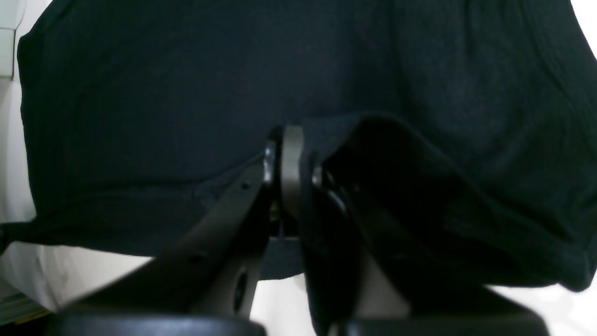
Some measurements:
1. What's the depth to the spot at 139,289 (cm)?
4.8 centimeters
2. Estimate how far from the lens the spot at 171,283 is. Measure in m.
0.050 meters
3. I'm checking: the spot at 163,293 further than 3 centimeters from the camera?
yep
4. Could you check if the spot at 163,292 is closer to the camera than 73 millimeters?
yep
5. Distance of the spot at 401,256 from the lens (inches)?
2.3 inches
